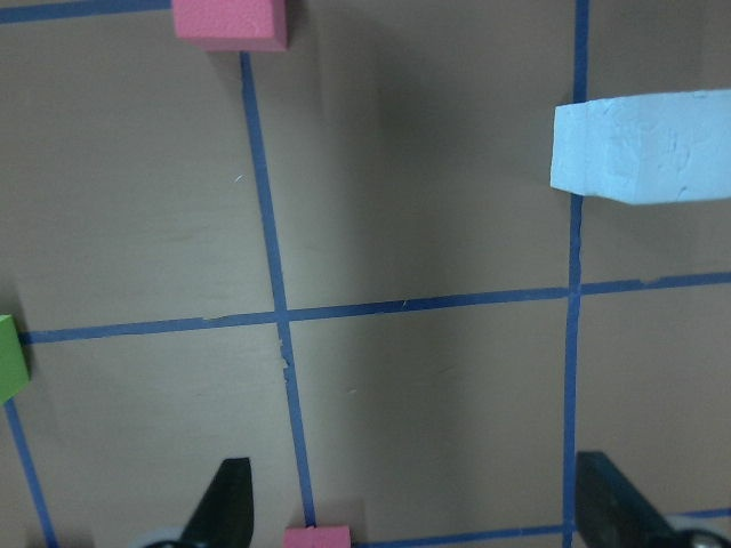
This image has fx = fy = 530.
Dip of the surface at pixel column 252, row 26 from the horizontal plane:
3°
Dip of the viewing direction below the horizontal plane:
75°
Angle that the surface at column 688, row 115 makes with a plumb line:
89°
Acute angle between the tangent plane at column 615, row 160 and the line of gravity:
1°
